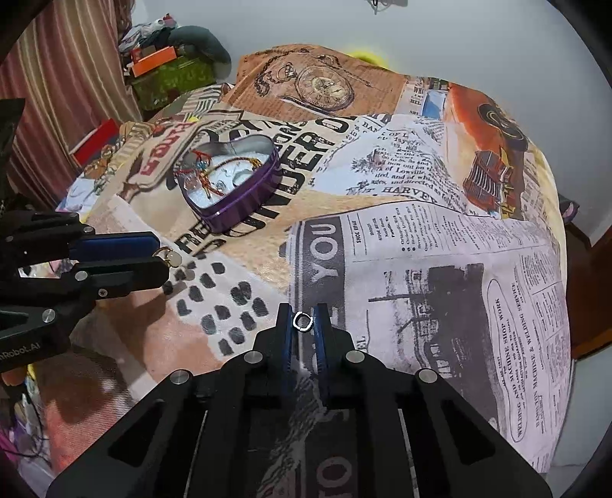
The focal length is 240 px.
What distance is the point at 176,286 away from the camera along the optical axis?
0.130m

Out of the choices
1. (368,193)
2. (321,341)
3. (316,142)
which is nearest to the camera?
(321,341)

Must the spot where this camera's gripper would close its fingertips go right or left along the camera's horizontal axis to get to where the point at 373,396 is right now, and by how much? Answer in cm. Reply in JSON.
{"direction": "right", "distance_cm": 2.1}

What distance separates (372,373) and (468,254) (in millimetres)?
132

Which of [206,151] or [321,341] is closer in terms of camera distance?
[321,341]

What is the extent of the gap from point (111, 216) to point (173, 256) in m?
0.182

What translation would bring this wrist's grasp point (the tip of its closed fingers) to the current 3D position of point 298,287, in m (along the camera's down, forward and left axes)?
(-0.018, 0.001, 0.001)

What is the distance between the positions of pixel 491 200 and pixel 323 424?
0.937 ft

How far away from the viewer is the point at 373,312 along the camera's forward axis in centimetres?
12.5

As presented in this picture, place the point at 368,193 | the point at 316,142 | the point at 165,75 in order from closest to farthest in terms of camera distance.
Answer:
the point at 368,193, the point at 316,142, the point at 165,75

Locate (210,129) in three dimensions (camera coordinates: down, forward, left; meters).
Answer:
(-0.173, 0.282, 0.123)

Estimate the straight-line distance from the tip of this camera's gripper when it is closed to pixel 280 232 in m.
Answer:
0.059

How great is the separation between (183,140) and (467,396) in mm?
393

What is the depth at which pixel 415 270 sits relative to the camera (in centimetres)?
13.8

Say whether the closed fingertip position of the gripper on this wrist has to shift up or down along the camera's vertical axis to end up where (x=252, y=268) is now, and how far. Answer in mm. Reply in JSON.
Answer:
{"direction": "up", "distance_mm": 28}

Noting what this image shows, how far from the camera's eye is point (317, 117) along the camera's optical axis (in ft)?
1.338

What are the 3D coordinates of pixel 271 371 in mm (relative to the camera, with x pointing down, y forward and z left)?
(41, 75, 9)

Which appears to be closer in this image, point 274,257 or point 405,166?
point 274,257

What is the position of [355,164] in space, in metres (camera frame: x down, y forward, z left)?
(-0.089, 0.221, -0.057)

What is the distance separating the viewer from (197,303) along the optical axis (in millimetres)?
125

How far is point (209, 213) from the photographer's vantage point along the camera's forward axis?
17.9 centimetres

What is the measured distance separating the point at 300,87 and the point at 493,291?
488 millimetres

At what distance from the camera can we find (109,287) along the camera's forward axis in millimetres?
83

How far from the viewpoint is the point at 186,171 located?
20.9 centimetres

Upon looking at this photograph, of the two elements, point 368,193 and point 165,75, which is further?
point 165,75

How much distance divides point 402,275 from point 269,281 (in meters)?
0.081

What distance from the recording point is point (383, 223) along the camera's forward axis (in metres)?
0.150
